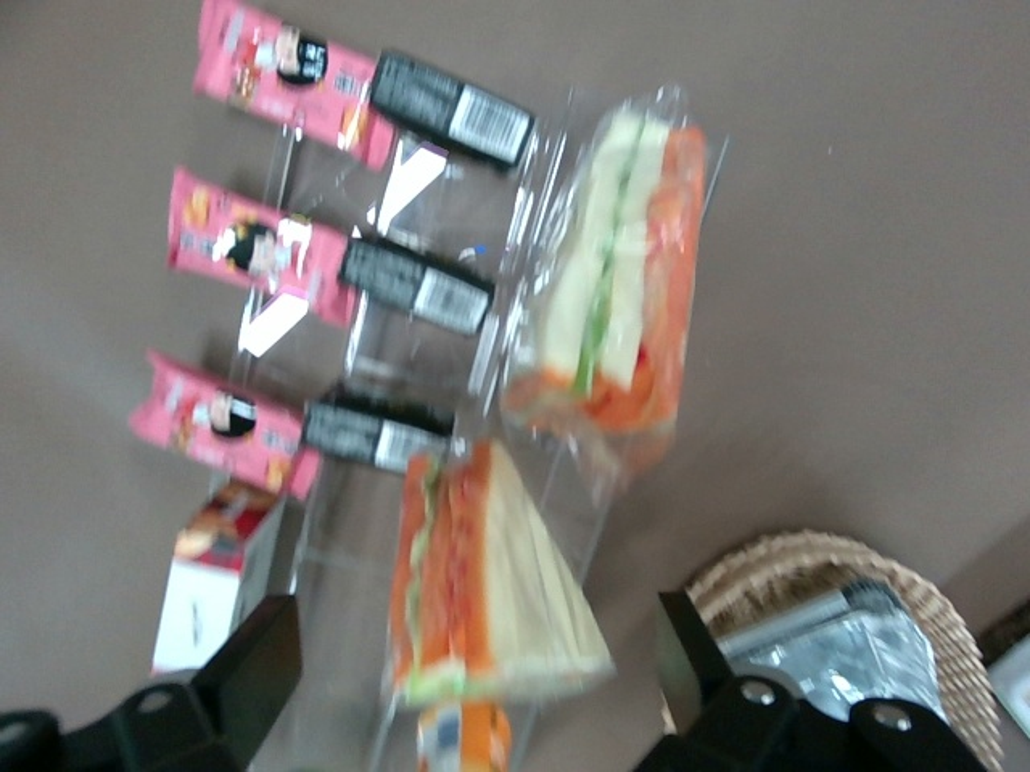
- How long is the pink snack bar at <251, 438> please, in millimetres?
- 112mm.
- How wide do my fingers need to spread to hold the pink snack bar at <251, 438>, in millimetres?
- 53mm.
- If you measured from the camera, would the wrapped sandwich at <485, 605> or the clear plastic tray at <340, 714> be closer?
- The wrapped sandwich.
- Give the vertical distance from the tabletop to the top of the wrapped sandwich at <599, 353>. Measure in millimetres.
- 262mm.
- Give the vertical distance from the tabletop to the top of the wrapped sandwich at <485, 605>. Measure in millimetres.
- 263mm.
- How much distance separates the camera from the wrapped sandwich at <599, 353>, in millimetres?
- 191mm.
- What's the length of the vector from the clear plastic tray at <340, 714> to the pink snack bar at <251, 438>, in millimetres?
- 273mm.
